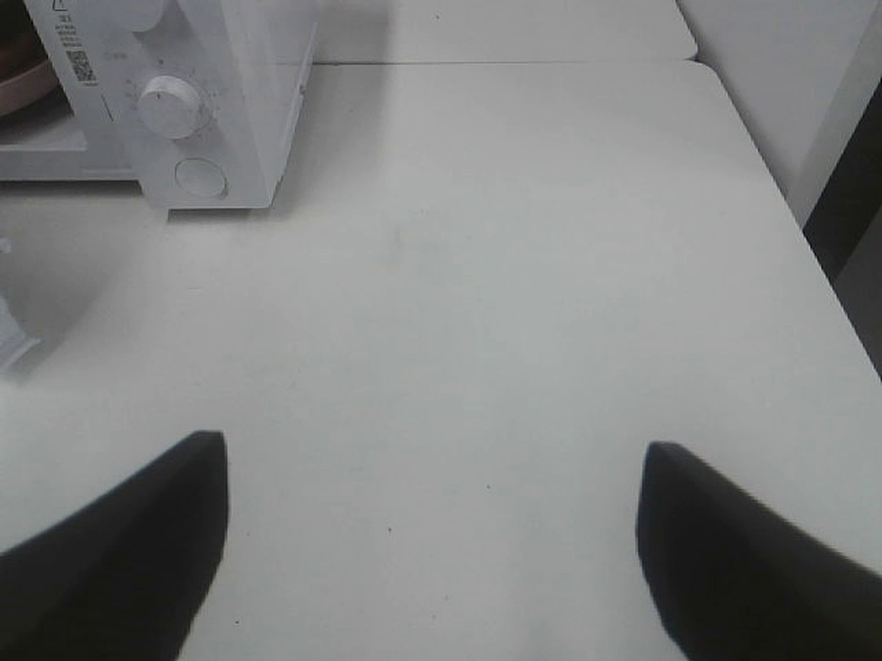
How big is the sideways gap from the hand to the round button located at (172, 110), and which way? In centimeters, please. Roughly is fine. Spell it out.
left sixteen centimetres

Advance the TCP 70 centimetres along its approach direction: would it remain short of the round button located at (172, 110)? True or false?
false

